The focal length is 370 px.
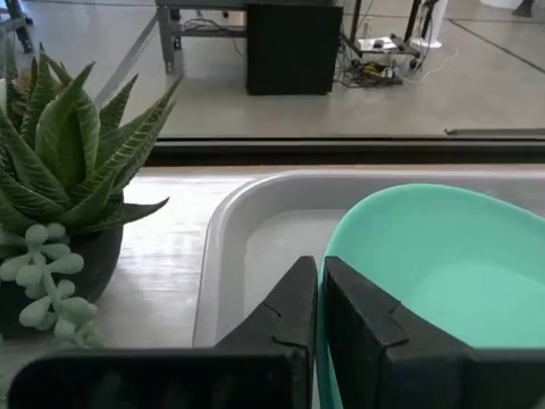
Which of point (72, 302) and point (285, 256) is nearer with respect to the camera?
point (72, 302)

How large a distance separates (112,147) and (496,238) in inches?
7.02

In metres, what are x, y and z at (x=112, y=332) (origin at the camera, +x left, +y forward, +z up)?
(0.082, 0.191, -0.066)

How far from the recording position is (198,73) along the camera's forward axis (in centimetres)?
278.2

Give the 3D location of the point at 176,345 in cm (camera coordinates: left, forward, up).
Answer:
(5.0, 19.4, -7.4)

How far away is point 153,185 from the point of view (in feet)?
0.97

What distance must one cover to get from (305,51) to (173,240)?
7.932 ft

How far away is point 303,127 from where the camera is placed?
2162 millimetres

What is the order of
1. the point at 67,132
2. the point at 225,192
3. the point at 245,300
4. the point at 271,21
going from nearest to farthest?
the point at 67,132 → the point at 245,300 → the point at 225,192 → the point at 271,21

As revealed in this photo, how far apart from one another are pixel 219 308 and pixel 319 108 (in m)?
2.31

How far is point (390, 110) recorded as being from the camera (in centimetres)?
236.7

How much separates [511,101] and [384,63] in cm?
99.7

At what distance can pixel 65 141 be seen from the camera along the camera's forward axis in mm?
131

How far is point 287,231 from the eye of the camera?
25.7 cm

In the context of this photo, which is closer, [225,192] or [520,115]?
[225,192]

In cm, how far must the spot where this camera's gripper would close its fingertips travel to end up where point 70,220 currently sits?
9.9

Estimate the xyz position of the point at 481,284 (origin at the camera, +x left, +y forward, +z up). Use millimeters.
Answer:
(-93, 159, -36)

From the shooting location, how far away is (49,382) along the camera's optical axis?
37mm

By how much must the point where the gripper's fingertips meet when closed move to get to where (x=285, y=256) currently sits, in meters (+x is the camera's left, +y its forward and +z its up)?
(0.005, 0.132, -0.014)

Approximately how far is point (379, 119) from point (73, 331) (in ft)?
7.61

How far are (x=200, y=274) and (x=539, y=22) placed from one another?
572.1 cm

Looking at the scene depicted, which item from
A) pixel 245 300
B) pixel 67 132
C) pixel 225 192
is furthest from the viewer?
pixel 225 192

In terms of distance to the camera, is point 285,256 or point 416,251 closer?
point 416,251

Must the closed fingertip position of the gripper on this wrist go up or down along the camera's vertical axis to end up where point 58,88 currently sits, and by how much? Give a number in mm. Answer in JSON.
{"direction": "up", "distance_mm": 63}

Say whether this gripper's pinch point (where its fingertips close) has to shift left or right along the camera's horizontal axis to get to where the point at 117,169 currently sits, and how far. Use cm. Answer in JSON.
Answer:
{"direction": "left", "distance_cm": 7.7}

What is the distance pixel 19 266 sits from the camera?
131 mm

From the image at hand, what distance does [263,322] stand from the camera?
6.6 cm
